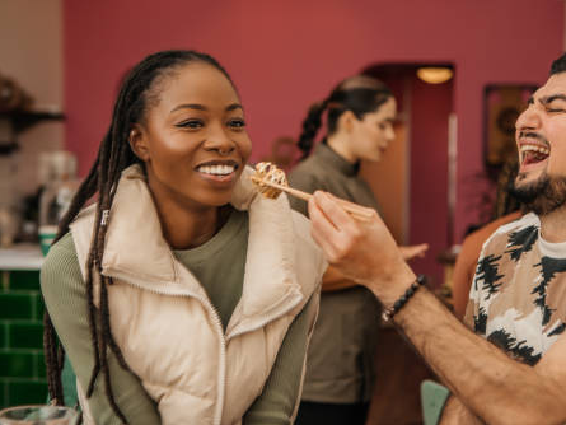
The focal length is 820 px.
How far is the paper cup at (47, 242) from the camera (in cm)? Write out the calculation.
Opposite edges: (45, 225), (45, 255)
Actual size ≈ 12.8 cm
Apparent size = 255 - 225 = 30 px
Depth = focal length × actual size / apparent size = 820 × 12.8 / 30 = 349.9 cm
